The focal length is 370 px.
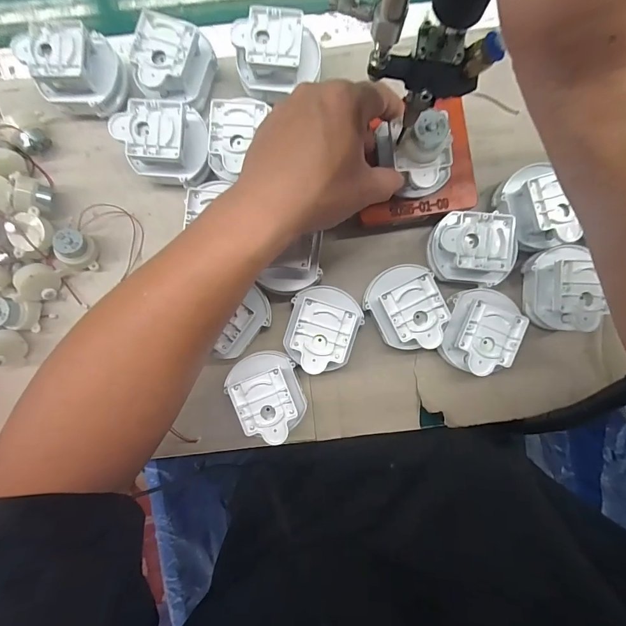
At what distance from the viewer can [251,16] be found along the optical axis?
0.295 m

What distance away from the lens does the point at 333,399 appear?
13.37 inches

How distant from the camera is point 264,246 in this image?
0.210 meters

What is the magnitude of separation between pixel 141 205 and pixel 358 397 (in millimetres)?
267

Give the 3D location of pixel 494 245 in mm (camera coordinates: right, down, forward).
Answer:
(144, -52, 291)

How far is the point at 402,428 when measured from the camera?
338mm

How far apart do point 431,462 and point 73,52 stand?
0.427 m

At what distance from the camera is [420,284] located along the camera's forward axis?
0.291 metres

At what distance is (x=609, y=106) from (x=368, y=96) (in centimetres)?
13.3

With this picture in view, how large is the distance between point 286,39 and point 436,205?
17.7cm

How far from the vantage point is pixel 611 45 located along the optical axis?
0.116m

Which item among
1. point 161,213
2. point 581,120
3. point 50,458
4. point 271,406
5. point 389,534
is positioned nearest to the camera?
point 581,120

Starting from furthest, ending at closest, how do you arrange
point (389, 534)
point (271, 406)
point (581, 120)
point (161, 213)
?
point (161, 213), point (271, 406), point (389, 534), point (581, 120)

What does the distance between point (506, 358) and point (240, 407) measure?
0.701ft

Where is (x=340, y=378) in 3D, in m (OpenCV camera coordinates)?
(0.026, 0.061, 0.341)

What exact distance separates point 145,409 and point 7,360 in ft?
0.628

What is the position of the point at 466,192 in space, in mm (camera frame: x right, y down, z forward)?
(129, -101, 312)

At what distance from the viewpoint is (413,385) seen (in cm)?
33.8

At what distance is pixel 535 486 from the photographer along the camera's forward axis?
225mm

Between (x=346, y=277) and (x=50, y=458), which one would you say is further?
(x=346, y=277)

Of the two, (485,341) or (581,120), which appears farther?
(485,341)

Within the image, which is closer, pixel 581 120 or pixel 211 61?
pixel 581 120

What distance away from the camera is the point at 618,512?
0.624 metres
